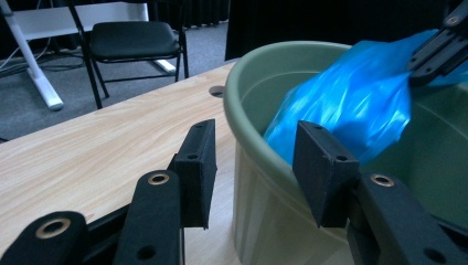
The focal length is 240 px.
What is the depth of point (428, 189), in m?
0.22
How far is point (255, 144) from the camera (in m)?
0.13
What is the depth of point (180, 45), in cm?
111.9
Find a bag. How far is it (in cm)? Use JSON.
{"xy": [354, 105], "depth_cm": 18.4}
